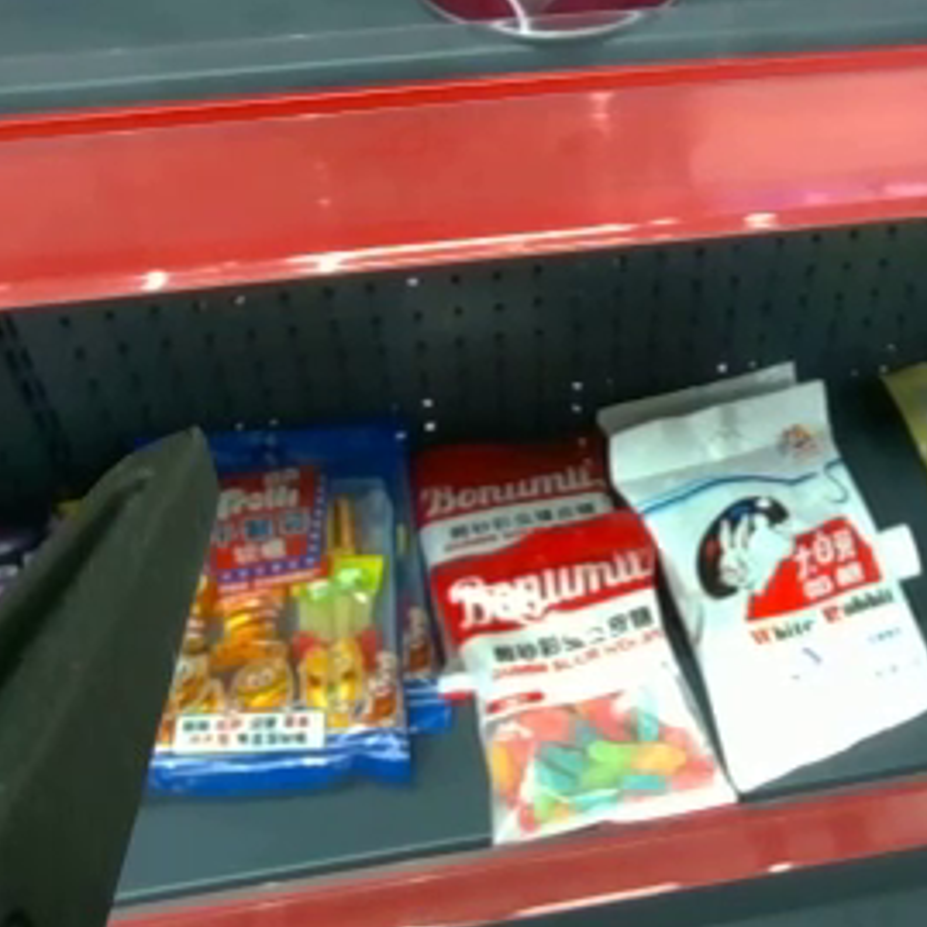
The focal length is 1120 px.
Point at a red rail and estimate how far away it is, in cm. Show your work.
Position in the image: (508, 180)
Opposite edges: (567, 73), (581, 248)
Span in pixels = sqrt((581 - 567)^2 + (248 - 73)^2) = 176 px
Actual span: about 3.9 cm
Distance from the camera = focal length * actual span / span in pixels = 1120 * 3.9 / 176 = 24.8 cm
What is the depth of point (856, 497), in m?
0.655
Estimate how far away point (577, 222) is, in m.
0.262
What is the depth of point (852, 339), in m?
0.750
